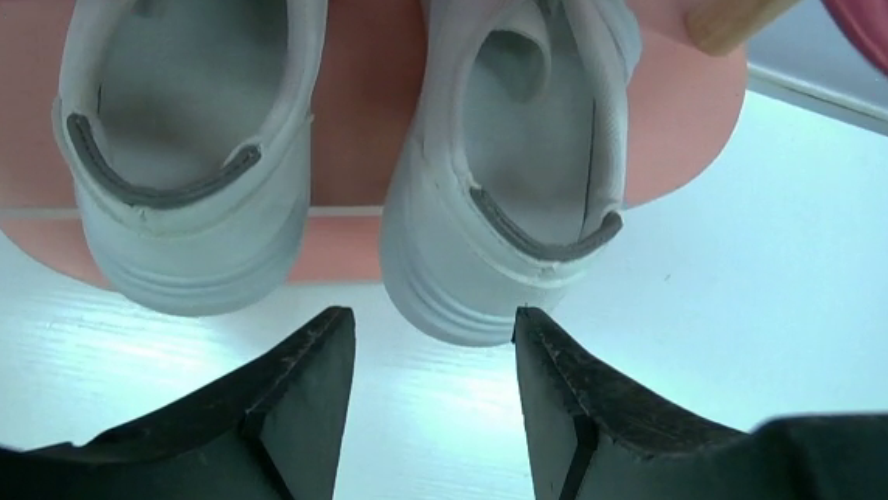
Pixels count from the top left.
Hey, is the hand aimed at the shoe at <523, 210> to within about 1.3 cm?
No.
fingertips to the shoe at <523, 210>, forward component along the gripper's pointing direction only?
4.1 cm.
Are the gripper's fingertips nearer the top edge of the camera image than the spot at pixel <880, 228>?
No.
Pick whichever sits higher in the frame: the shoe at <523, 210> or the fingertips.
The shoe at <523, 210>.
